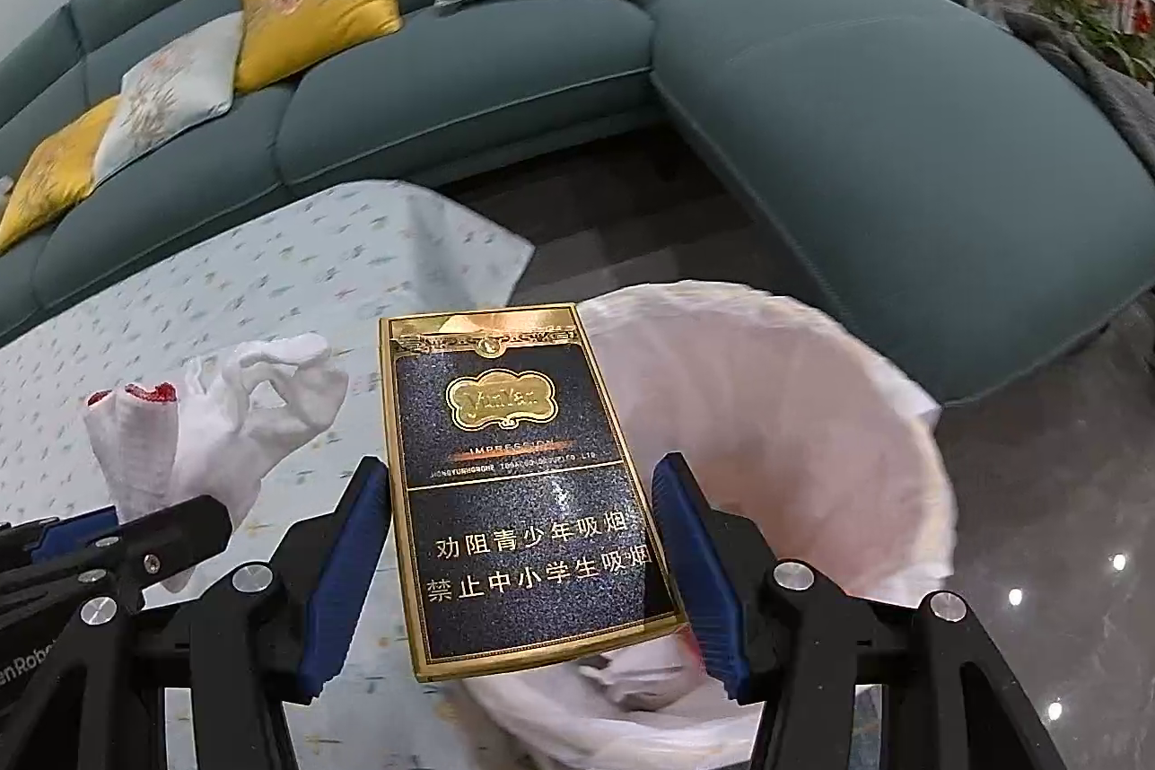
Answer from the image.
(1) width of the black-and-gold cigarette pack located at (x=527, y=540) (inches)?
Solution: 2.1 in.
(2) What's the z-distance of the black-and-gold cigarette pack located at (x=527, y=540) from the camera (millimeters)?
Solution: 107 mm.
